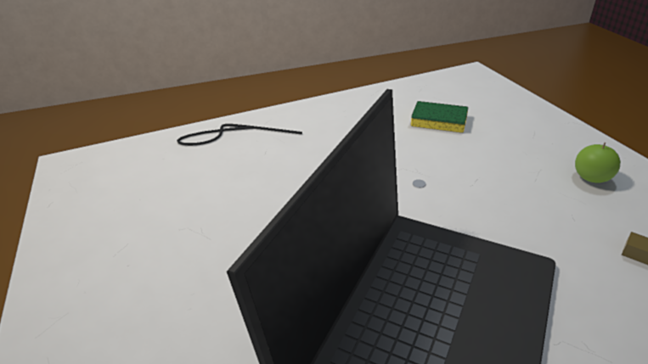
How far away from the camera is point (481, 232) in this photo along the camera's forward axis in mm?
657

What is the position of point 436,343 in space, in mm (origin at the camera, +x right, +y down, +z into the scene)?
(126, 179, 504)

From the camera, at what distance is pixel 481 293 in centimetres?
55.7

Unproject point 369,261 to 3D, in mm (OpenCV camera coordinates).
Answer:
(59, 105, 596)

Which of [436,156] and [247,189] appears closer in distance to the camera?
[247,189]

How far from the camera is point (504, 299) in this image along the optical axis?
1.794 feet

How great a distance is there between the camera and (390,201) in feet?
2.075

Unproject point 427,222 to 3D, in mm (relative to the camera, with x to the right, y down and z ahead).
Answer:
(156, 61, 680)

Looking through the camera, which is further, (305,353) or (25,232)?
(25,232)

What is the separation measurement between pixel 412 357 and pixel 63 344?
41.0 centimetres

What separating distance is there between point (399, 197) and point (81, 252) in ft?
1.594

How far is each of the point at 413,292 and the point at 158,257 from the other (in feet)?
1.178

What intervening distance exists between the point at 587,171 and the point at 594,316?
266 millimetres

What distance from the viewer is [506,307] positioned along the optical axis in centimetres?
53.8

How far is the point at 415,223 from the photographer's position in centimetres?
66.2

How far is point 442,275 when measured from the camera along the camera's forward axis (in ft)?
1.911

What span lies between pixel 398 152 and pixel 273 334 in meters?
0.506

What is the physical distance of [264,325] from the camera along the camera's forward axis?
386 millimetres

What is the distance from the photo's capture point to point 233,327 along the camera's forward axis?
0.551m

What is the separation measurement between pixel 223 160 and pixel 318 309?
0.441 m
